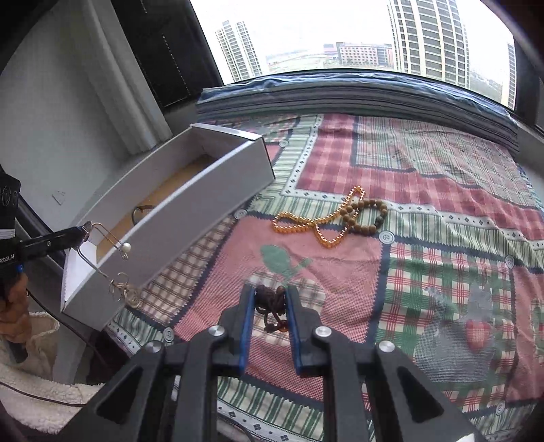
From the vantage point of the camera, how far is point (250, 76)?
69.3 centimetres

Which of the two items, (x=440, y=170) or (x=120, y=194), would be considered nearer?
(x=440, y=170)

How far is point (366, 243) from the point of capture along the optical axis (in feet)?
0.89

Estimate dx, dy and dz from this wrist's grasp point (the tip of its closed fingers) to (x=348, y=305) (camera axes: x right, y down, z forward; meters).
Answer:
(0.093, 0.047, 0.097)

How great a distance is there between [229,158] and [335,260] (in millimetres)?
225

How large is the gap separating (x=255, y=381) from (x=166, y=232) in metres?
0.25

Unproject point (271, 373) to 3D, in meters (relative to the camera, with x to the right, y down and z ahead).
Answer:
(0.003, 0.155, 0.198)

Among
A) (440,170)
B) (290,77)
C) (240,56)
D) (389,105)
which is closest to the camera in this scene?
(440,170)

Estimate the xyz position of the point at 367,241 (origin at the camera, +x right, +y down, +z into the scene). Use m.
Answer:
(0.140, 0.008, 0.272)

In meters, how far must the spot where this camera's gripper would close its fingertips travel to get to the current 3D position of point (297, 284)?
0.14

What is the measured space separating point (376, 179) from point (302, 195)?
144 mm

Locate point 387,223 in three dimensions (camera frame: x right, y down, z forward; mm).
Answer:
(180, -17, 279)

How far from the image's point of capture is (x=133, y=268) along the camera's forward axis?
0.29 meters

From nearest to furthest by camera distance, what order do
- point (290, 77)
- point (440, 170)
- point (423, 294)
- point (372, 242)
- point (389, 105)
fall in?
1. point (423, 294)
2. point (372, 242)
3. point (440, 170)
4. point (389, 105)
5. point (290, 77)

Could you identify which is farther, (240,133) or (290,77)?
(290,77)

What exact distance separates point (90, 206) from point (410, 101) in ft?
4.41

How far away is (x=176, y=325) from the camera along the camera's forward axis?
0.842ft

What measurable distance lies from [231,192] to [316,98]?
17.28 inches

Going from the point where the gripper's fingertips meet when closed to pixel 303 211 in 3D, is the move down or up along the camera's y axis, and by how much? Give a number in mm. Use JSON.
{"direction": "up", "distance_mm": 75}

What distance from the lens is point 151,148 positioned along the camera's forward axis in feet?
2.87

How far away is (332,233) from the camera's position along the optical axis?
0.30 m

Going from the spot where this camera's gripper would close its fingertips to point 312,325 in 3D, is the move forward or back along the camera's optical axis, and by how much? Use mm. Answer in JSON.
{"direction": "back", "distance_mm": 43}

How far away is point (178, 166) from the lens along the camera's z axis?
1.821ft

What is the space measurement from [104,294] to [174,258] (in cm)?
15.4

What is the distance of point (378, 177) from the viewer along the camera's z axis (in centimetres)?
34.1

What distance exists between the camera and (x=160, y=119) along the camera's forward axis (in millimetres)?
805

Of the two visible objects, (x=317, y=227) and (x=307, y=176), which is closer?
(x=317, y=227)
